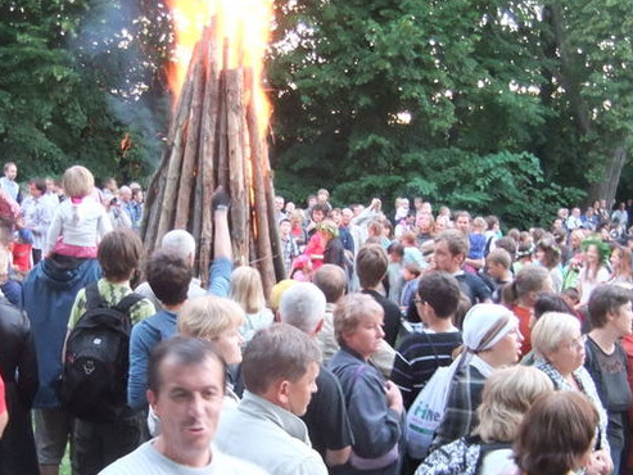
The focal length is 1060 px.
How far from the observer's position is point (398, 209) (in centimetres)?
2114

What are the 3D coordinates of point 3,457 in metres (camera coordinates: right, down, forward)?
(-1.86, 1.31, 6.21)

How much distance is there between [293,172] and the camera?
93.1 ft

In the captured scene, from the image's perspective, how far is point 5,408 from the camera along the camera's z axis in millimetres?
5569

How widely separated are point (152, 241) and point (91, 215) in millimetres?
1377

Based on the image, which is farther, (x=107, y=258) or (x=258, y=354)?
(x=107, y=258)

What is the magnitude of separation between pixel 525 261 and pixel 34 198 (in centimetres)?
879

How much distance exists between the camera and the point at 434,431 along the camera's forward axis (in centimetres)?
526

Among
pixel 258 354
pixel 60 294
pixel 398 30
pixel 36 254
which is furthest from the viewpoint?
pixel 398 30

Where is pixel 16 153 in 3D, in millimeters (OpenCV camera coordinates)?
(-7346, -2056, 25610)

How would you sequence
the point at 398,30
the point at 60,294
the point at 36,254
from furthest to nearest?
1. the point at 398,30
2. the point at 36,254
3. the point at 60,294

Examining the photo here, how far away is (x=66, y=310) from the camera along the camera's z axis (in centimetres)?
732

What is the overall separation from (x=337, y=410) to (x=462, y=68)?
23.2 metres

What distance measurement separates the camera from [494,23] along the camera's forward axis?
1149 inches

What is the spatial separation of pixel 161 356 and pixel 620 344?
376cm

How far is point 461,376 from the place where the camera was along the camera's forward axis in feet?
16.9

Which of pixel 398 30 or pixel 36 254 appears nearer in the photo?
pixel 36 254

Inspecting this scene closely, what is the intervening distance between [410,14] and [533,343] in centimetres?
2155

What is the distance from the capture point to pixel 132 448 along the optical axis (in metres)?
6.07

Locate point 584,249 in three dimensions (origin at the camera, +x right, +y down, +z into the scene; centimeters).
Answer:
(273, 13, 1085)

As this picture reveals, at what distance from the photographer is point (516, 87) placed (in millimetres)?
29369

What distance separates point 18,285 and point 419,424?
409 centimetres

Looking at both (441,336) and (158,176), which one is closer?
(441,336)
